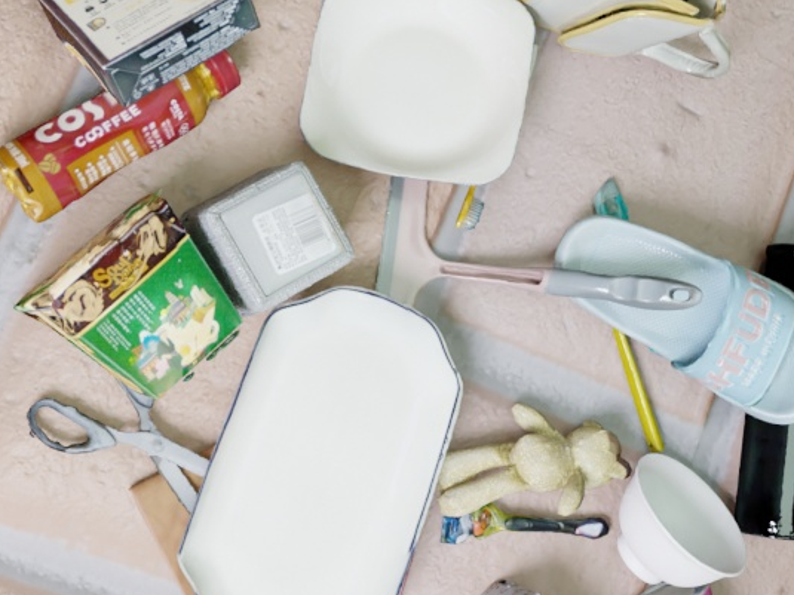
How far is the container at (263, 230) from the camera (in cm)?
95.8
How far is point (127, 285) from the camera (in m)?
0.872
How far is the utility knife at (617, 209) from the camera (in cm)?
112.0
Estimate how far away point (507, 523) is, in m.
1.065
